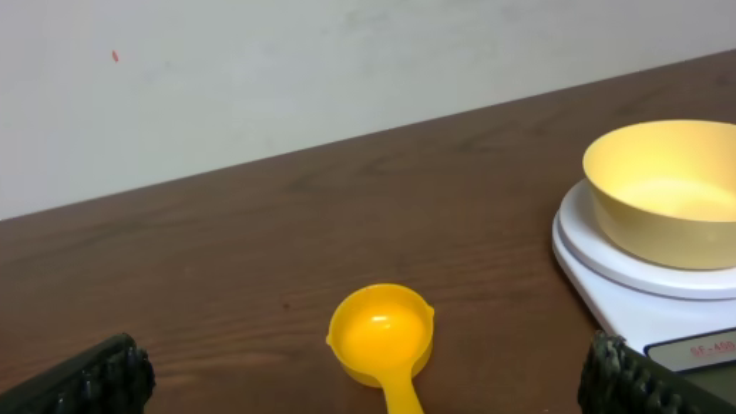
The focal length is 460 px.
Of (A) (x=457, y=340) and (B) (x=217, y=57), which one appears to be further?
(B) (x=217, y=57)

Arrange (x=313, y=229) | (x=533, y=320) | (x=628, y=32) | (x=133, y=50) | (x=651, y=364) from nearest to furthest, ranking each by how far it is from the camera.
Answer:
1. (x=651, y=364)
2. (x=533, y=320)
3. (x=313, y=229)
4. (x=133, y=50)
5. (x=628, y=32)

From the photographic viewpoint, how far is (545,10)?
1.872 feet

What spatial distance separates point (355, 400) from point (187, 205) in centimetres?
35.6

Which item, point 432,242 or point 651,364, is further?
point 432,242

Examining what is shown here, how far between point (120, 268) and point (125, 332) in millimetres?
107

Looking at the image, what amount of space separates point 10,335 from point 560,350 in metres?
0.445

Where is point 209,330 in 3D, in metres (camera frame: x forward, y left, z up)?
(0.358, 0.122, -0.096)

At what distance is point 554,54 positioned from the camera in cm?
60.1

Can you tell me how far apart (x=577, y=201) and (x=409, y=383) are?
0.629ft

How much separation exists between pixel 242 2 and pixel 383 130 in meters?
0.230

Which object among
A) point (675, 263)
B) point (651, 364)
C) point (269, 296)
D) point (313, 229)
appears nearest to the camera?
point (651, 364)

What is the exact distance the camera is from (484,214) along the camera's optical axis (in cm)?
41.7

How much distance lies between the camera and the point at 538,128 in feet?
1.756

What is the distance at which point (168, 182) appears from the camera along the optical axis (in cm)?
61.1

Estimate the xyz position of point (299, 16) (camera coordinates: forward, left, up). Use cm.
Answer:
(53.2, 7.9, 22.0)

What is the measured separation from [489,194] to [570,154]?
10.6cm

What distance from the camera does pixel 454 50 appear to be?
57.9 centimetres

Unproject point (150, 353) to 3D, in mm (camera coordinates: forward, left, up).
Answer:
(348, 164, -111)

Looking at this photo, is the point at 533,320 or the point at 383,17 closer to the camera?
the point at 533,320

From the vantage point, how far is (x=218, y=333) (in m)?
0.353

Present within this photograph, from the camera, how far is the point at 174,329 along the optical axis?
366 millimetres

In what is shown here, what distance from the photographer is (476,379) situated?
0.908 feet
